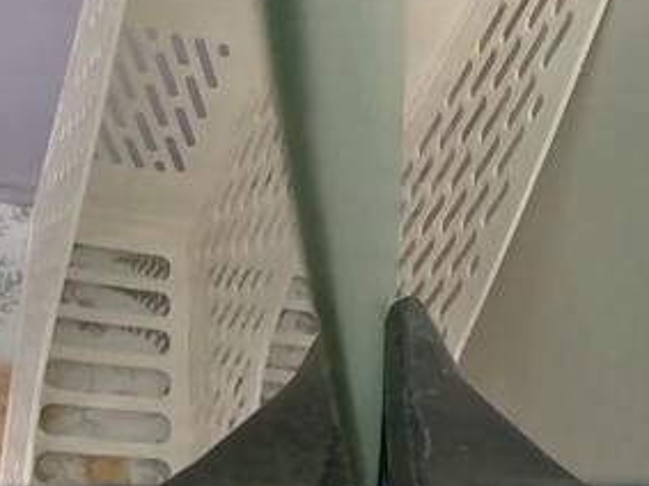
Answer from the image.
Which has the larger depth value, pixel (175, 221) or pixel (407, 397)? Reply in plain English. I'd go with pixel (175, 221).
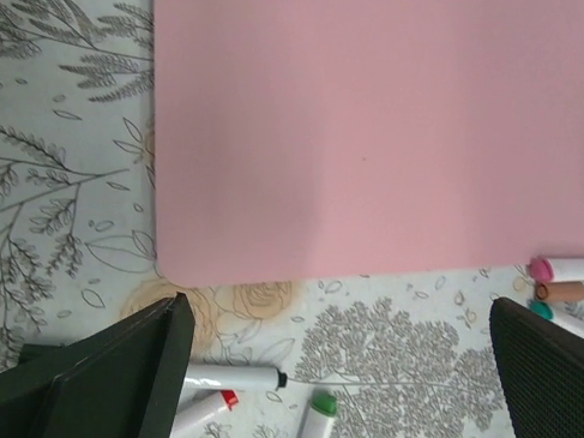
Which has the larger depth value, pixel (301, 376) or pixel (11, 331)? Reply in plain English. I'd go with pixel (301, 376).
